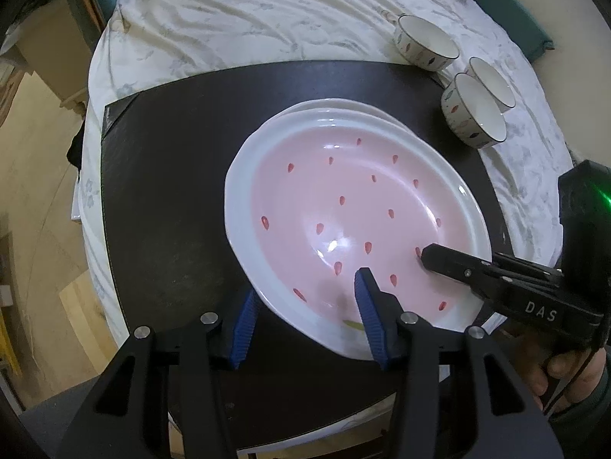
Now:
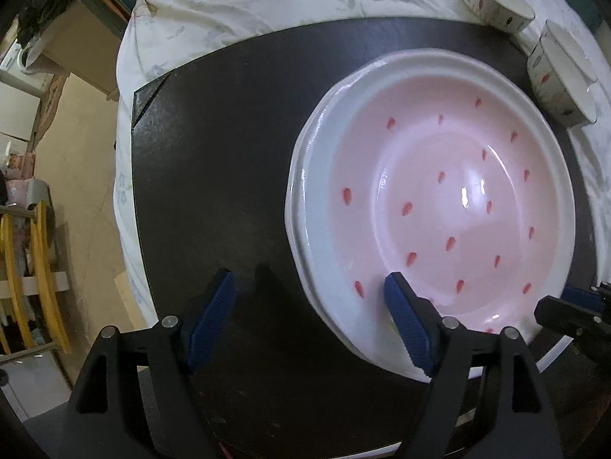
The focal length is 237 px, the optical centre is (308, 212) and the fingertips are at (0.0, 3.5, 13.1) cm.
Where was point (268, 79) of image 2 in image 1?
[219, 111]
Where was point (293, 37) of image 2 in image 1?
[242, 75]
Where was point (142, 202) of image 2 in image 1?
[109, 207]
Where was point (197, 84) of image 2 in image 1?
[160, 108]
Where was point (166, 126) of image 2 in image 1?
[132, 142]
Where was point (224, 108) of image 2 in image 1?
[183, 131]
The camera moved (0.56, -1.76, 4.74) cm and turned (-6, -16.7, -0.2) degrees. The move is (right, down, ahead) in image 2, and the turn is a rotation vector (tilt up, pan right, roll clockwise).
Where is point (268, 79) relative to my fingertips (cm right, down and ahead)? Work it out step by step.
In image 1: (219, 111)
Lens distortion: too large to triangulate
Depth ≈ 16.4 cm
Right of the camera ≈ -3.1 cm
Down from the camera ≈ -10.5 cm
Offset = (right, down, depth) - fingertips = (-3.1, -10.5, 16.4) - (0.0, 3.5, 13.1) = (-3.1, -14.0, 3.3) cm
Would closing now pinch that exact spot? no
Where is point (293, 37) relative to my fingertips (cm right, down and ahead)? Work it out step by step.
In image 1: (242, 75)
Lens distortion: too large to triangulate
Depth ≈ 16.8 cm
Right of the camera ≈ -1.3 cm
Down from the camera ≈ -15.5 cm
Offset = (right, down, depth) - fingertips = (-1.3, -15.5, 16.8) - (0.0, 3.5, 13.1) = (-1.3, -19.0, 3.7) cm
Would closing now pinch that exact spot? no
